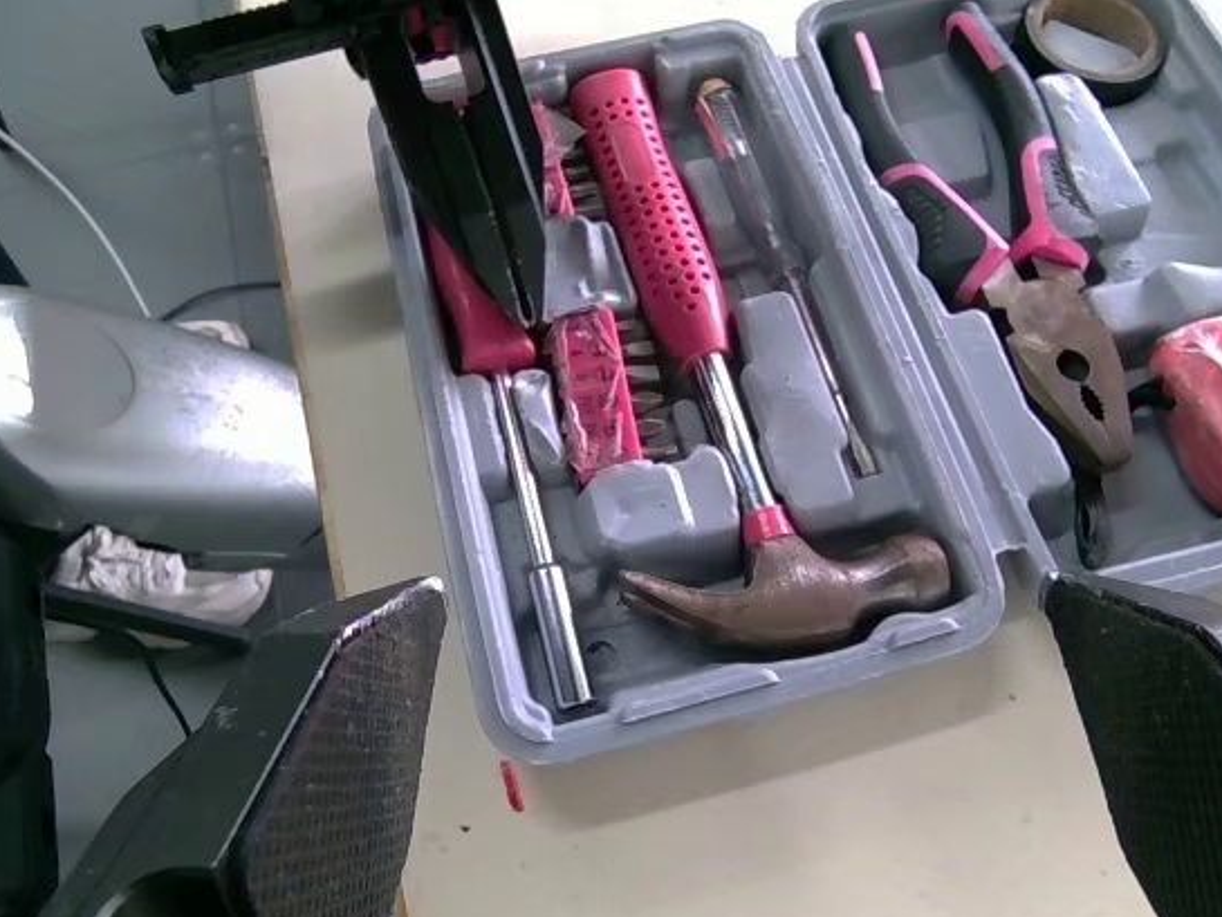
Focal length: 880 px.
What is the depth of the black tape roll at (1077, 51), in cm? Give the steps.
True size ≈ 4.4 cm
Edges: (1019, 51), (1167, 51)
Apparent size = 1167 − 1019 = 148 px
Distance from the camera = focal length × true size / apparent size = 880 × 4.4 / 148 = 26.2 cm
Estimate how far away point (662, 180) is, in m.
0.24
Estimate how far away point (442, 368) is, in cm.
22.2
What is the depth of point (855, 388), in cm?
22.2
